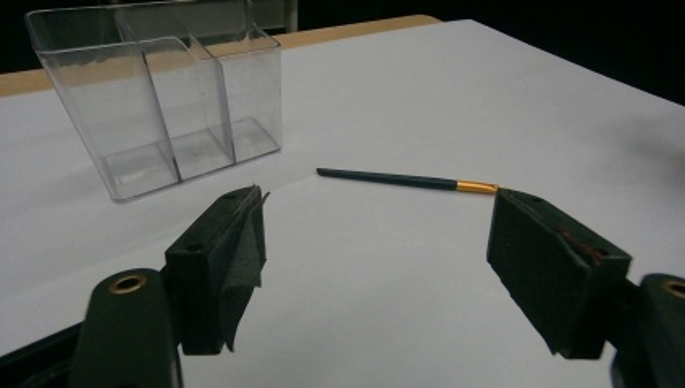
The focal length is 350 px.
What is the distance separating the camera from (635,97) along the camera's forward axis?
437 mm

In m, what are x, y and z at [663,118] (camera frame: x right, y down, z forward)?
(0.367, -0.086, 0.399)

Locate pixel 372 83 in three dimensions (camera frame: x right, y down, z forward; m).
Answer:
(0.033, -0.126, 0.399)

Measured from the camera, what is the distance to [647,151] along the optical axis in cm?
34.7

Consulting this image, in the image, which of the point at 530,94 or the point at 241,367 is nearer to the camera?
the point at 241,367

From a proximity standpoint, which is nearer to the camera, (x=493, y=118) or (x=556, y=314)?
(x=556, y=314)

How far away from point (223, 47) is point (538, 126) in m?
0.313

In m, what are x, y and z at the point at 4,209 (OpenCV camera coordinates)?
(-0.212, 0.009, 0.218)

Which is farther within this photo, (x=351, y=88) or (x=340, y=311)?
(x=351, y=88)

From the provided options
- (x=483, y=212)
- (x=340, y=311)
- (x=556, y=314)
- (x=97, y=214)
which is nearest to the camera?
(x=556, y=314)

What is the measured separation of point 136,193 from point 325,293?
0.479 ft

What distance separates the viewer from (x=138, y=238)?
0.694 feet

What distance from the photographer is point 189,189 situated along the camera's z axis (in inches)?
9.76

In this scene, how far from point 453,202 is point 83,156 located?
283mm

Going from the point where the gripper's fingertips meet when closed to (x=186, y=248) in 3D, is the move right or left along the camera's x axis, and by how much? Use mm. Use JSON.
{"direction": "left", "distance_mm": 40}

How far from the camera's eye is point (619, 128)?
0.374 m

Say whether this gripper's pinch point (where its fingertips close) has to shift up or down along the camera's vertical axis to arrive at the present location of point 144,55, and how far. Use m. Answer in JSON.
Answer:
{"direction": "up", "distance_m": 0.082}

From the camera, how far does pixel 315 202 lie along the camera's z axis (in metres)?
0.251

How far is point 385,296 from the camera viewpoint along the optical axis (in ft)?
0.657

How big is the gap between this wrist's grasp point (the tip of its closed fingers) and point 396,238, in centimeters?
12.6

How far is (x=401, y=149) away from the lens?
0.310 meters

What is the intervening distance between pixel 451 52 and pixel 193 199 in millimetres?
411

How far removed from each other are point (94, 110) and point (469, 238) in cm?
24.0

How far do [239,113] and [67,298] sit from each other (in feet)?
0.479

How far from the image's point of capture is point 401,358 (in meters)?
0.175

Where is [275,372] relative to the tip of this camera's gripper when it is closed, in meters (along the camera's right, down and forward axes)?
(-0.041, 0.076, 0.050)

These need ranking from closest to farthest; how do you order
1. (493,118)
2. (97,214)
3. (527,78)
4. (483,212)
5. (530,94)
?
1. (97,214)
2. (483,212)
3. (493,118)
4. (530,94)
5. (527,78)
